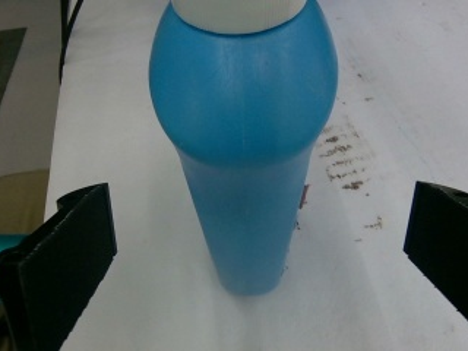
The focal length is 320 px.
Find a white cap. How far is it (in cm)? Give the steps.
Location: (220, 16)
Edges: (180, 16), (293, 16)
Apparent span = 293 - 180 = 113 px
Physical span ≈ 2.4 cm
Distance from the camera = focal length × physical span / apparent span = 320 × 2.4 / 113 = 6.8 cm
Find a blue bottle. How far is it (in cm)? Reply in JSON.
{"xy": [243, 84], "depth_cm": 6.9}
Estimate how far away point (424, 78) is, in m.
0.293
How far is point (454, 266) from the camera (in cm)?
7.8
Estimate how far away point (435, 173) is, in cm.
23.8
